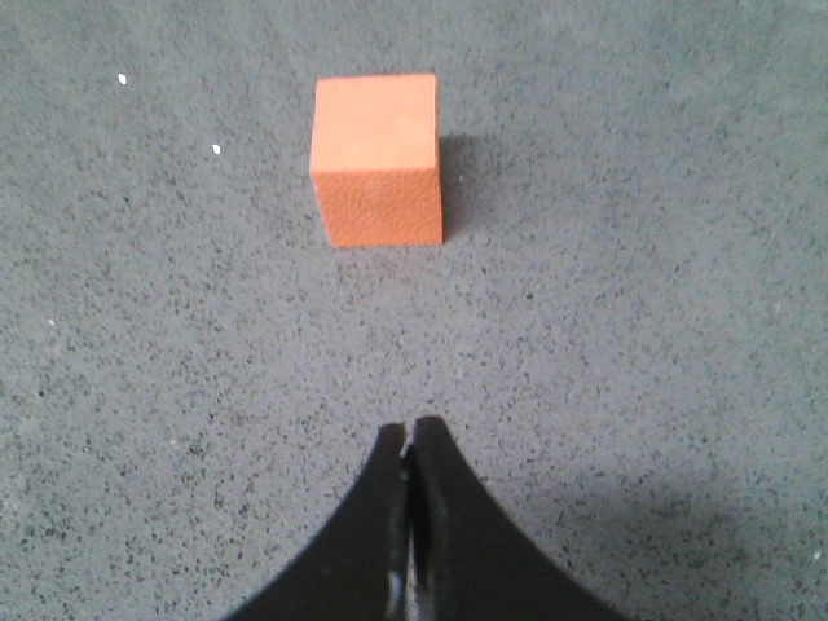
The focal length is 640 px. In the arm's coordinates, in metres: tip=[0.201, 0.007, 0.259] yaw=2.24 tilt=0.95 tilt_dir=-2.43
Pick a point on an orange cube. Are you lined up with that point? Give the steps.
Orange cube: pixel (375, 154)
Where the gripper would land if lowered straight down: (452, 604)
Gap right in the image: about -0.025 m
Gap up in the image: about 0.175 m
Image right, in the arm's axes = (cos(yaw), sin(yaw)) = (cos(2.24), sin(2.24)) = (-0.620, 0.784)
Image up, in the arm's axes = (-sin(yaw), cos(yaw)) = (-0.784, -0.620)
Move = gap right * image right + gap up * image up = -0.025 * (-0.620, 0.784) + 0.175 * (-0.784, -0.620) = (-0.122, -0.128) m
Goal = tip + move = (0.201, 0.007) + (-0.122, -0.128) = (0.079, -0.121) m
Distance to move = sqrt((-0.122)^2 + (-0.128)^2) = 0.177 m
Lined up (within 0.02 m)? 0.177 >= 0.02, so no
